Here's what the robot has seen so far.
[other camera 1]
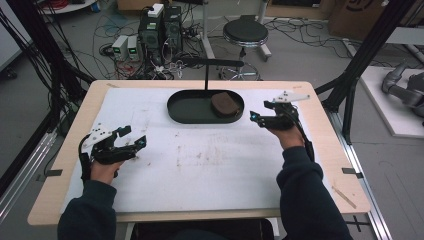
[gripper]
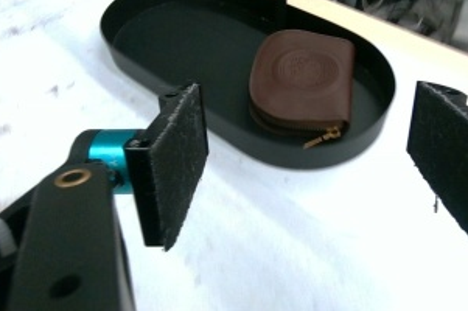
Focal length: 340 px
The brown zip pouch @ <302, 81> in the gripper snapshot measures 8.2 cm across.
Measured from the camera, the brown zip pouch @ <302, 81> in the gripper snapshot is 27.3 cm away.
